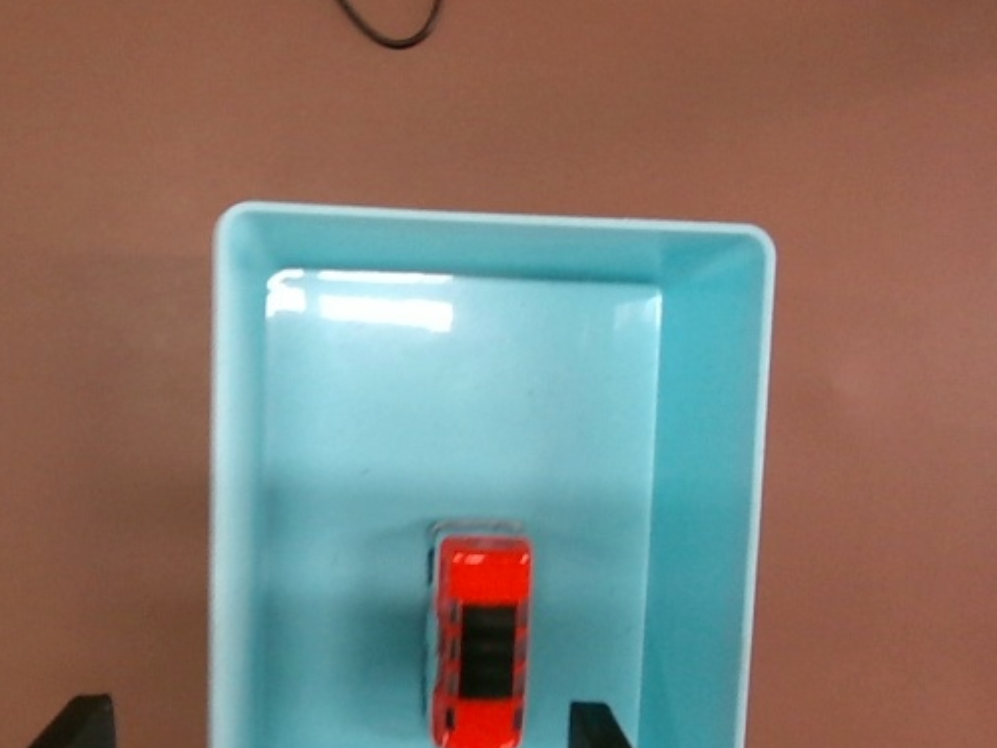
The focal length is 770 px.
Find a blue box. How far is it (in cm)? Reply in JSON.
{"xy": [710, 477], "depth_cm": 37.6}
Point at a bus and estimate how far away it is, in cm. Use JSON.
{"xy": [481, 641], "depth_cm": 37.9}
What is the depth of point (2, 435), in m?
0.415
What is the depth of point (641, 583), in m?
0.442
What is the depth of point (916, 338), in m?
0.444
